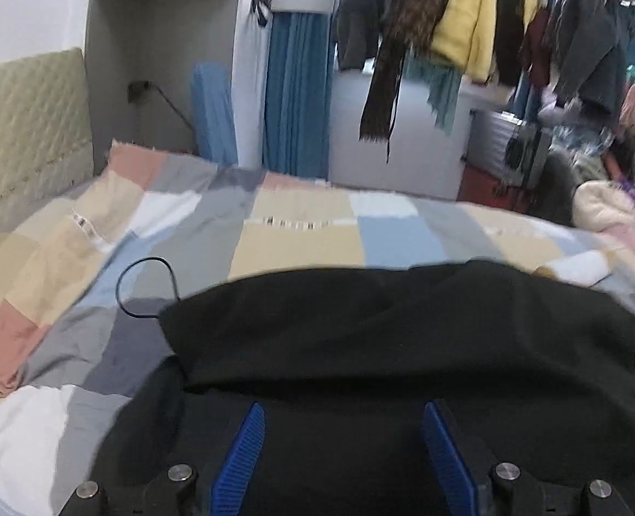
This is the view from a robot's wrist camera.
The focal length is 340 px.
**Camera distance of the surface at (x=524, y=89) in millimetres? A rough figure will do. Leave out the unit.**
1756

**I want to know how far the surface at (x=211, y=88) is from the camera. I need it in millimetres. A rough figure will do. Leave out the unit.**
948

**What's the camera's distance to the surface at (x=622, y=220) in millimetres? A rough figure will do. Leave out the unit.**
1261

**Guess how far the surface at (x=314, y=144) is from the lens. I need it in millimetres. A rough figure will do. Leave out the unit.**
2090

**Along the viewing direction, how far away is the surface at (x=493, y=391) in millimetres? A rough figure will do. Leave out the unit.**
140

**Which one is more in the foreground, the surface at (x=609, y=286) or the surface at (x=89, y=285)?**
surface at (x=89, y=285)

